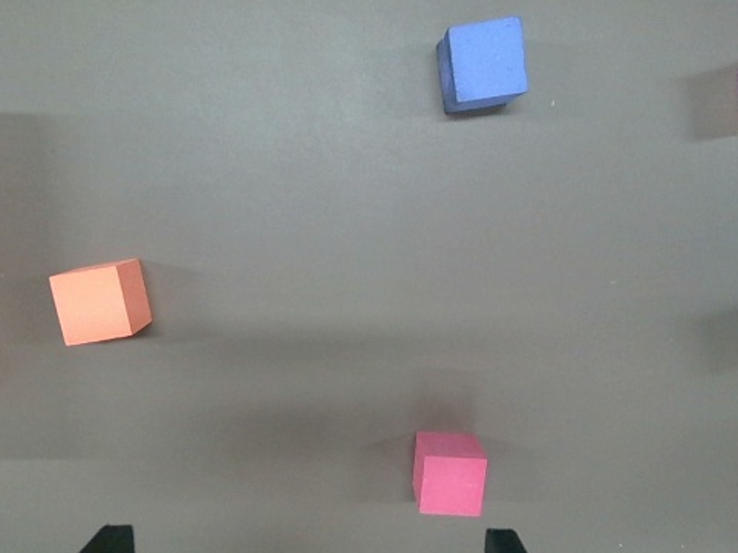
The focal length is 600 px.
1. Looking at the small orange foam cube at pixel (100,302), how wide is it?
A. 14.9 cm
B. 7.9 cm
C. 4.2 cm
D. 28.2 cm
B
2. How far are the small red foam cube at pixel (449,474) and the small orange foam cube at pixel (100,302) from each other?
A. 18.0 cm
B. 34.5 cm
B
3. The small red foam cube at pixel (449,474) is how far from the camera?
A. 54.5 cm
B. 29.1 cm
A
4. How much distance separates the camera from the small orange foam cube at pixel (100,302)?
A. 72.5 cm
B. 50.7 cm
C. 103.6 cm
B
